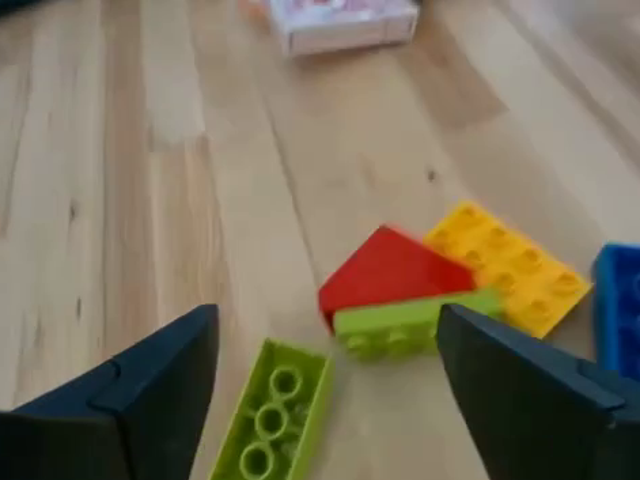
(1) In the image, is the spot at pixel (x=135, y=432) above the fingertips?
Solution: No
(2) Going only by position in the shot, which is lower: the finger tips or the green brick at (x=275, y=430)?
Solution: The green brick at (x=275, y=430)
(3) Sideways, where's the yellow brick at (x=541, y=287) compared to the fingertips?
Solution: Right 8.9 centimeters
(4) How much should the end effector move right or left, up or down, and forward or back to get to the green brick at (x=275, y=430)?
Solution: Left 1.9 centimeters; down 7.6 centimeters; forward 4.8 centimeters
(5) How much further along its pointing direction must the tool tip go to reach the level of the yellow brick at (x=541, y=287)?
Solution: 6.4 centimeters
